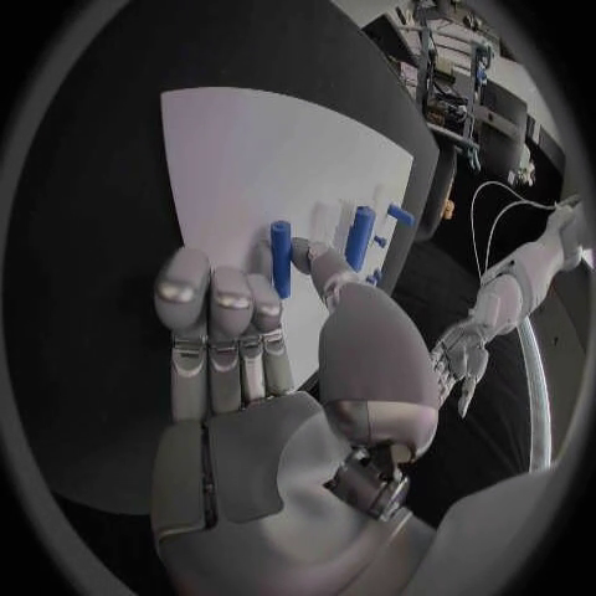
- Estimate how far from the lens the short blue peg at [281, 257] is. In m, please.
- 0.123m
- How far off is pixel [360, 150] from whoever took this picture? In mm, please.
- 138mm
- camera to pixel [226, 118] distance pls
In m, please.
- 0.066m
